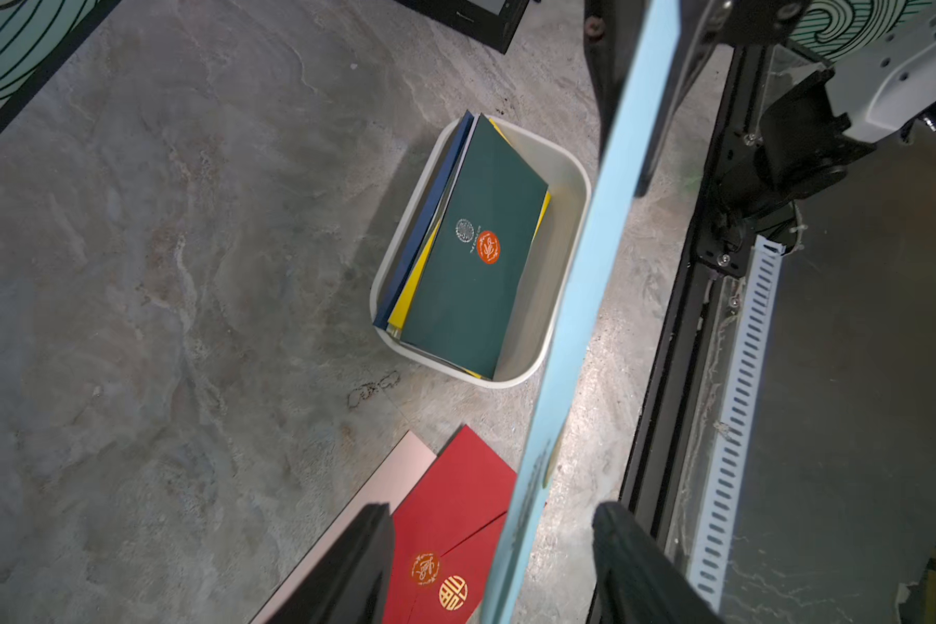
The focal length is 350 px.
Only counting the approach direction, the red envelope is forward of the fingertip plane by 156 mm.
Measured along the approach axis, the fingertips are short of the storage box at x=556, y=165 by 342 mm.
Along its own axes, the gripper should go toward the storage box by 69 mm to the right and 55 mm up.
